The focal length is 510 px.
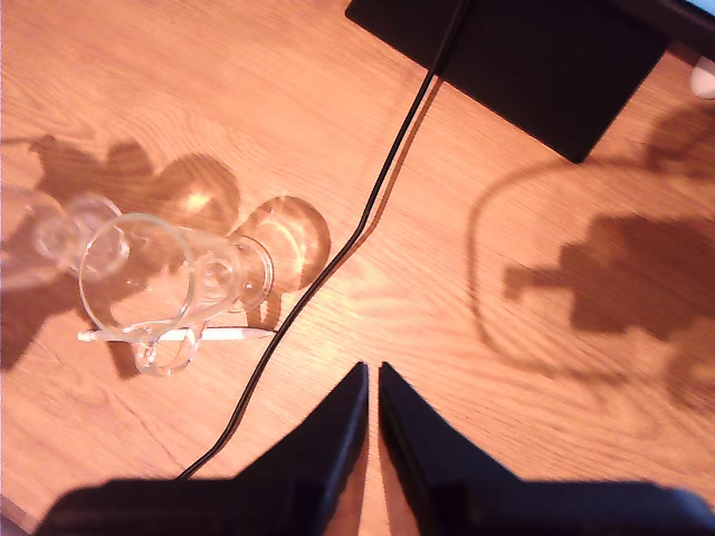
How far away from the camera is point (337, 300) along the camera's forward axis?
0.345 meters

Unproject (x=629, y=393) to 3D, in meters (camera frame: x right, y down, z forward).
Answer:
(0.161, 0.076, 0.310)

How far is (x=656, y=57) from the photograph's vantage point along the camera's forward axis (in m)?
0.303

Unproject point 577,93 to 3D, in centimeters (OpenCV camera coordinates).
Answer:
(13.0, -10.7, 31.2)

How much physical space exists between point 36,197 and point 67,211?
0.030 meters

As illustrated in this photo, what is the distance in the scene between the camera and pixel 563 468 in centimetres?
31.7

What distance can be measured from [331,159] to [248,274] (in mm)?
99

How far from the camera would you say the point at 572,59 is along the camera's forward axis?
0.312 m

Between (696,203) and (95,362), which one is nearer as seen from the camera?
(696,203)

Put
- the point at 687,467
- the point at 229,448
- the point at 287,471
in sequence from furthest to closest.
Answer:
1. the point at 229,448
2. the point at 687,467
3. the point at 287,471

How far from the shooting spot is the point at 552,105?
0.315 metres

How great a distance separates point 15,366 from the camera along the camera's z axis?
15.50 inches

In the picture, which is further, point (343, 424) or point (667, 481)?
point (667, 481)

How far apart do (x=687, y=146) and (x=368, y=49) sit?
0.682 ft

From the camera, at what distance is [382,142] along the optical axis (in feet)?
1.116

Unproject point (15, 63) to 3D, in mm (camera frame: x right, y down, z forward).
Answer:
(-272, -160, 395)

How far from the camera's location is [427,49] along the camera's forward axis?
33.2cm

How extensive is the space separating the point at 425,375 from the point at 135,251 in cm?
22.7

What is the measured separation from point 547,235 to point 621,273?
0.049 metres

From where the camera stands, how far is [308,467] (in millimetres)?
81

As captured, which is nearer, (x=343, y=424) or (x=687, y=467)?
(x=343, y=424)

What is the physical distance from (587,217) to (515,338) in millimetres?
88

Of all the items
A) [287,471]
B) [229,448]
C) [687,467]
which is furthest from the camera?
[229,448]
